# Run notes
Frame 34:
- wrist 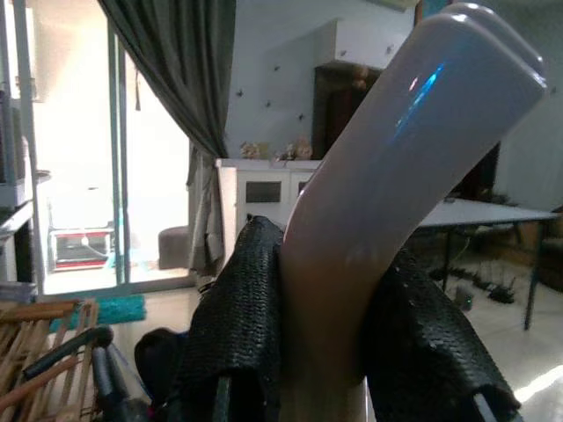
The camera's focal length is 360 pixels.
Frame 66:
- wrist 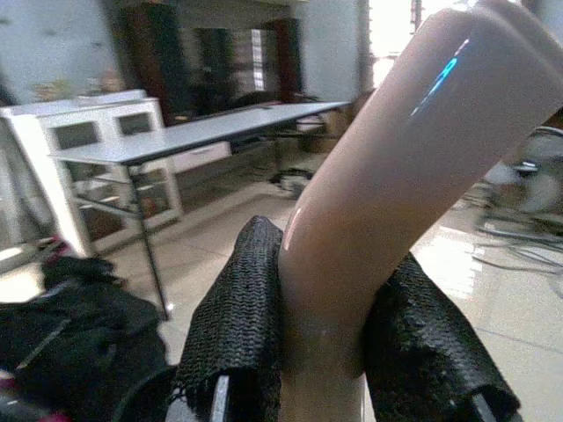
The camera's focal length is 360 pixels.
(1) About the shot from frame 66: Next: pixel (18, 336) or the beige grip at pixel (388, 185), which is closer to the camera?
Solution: The beige grip at pixel (388, 185)
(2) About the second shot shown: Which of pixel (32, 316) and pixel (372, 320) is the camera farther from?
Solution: Pixel (32, 316)
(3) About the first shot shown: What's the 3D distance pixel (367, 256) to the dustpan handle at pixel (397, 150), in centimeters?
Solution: About 2.0cm
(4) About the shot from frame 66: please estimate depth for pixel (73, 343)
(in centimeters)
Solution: About 88.8cm
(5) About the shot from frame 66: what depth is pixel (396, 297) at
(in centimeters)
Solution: About 6.3cm
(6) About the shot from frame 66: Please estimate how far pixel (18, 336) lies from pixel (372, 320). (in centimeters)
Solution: About 109.6cm
